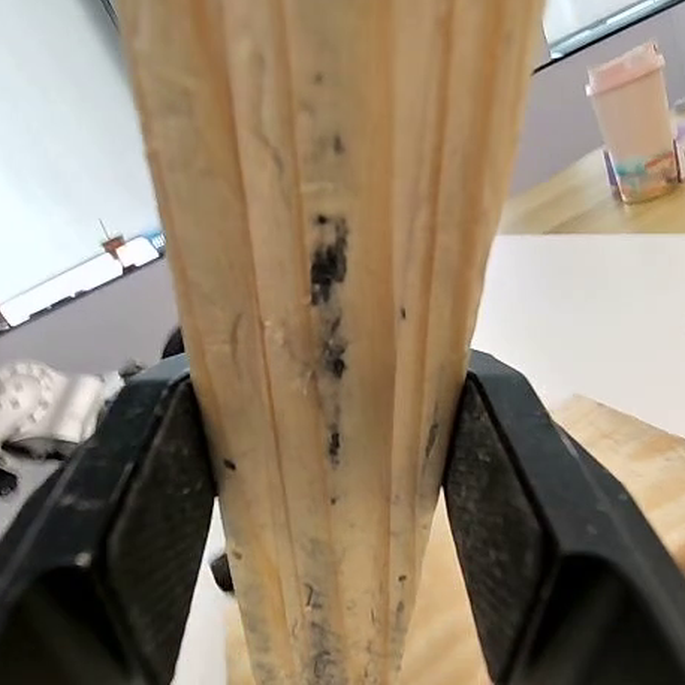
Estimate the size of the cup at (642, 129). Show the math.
Physical span ~ 17.3 cm
Edges: (619, 57), (663, 192)
Apparent span = sqrt((663 - 619)**2 + (192 - 57)**2) = 142 px
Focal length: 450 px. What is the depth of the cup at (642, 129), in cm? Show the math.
Distance = focal length * physical span / apparent span = 450 * 17.3 / 142 = 54.8 cm
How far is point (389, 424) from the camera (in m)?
0.069
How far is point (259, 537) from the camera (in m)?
0.085
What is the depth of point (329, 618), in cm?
9.3
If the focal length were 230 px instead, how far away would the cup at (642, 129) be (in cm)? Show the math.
Distance = focal length * physical span / apparent span = 230 * 17.3 / 142 = 28.0 cm
